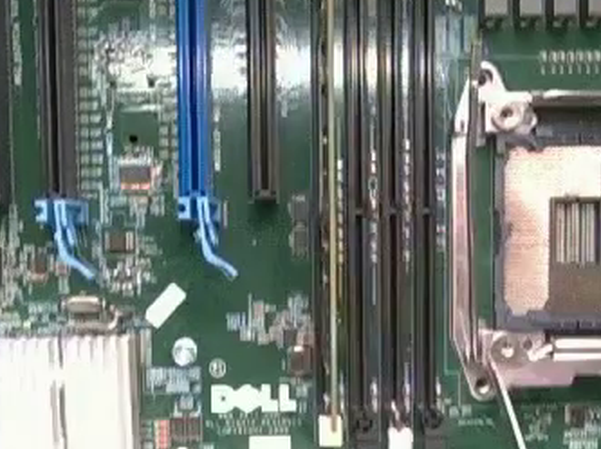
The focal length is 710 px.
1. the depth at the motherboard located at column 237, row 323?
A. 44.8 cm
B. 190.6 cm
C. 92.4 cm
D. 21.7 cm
D
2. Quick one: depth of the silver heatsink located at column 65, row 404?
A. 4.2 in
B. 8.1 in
B
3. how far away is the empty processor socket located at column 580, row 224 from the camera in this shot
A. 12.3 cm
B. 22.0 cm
B
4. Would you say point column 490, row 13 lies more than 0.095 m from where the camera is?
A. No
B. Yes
B
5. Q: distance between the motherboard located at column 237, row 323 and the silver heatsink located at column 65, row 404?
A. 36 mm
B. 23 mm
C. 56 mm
C
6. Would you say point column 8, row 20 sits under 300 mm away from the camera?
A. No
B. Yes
B
